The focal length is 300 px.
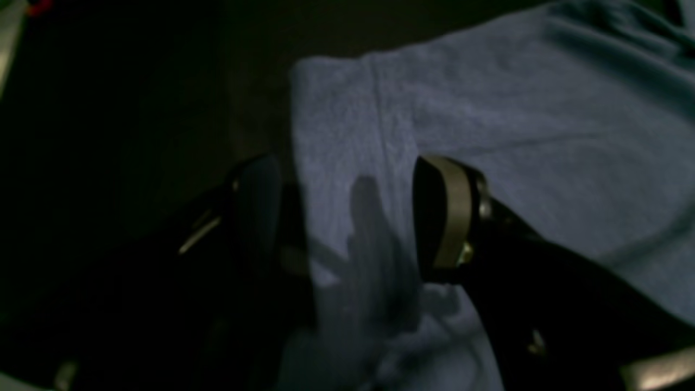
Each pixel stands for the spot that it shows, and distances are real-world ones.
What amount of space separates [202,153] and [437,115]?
164 mm

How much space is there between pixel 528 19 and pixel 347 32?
0.13 metres

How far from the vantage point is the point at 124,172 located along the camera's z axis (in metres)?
0.21

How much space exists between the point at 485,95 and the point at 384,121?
0.232 feet

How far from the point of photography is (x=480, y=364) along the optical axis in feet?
0.48

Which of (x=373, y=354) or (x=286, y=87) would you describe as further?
(x=286, y=87)

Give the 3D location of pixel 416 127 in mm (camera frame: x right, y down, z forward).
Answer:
(41, -46, 193)

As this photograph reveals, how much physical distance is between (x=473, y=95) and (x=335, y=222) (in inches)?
4.93

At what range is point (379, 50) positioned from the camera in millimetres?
216

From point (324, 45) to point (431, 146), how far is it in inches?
4.56

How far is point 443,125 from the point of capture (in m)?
0.19

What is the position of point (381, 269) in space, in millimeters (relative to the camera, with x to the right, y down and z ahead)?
(16, 40, 167)

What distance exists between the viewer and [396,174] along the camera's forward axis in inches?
7.23

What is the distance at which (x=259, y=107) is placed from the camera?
0.21 m

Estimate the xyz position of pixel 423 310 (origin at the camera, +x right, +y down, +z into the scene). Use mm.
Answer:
(38, 61, 160)

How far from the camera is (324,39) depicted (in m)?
0.23

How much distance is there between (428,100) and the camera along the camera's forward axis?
0.20m

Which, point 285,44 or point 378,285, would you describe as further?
point 285,44

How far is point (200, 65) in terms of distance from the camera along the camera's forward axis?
0.770ft
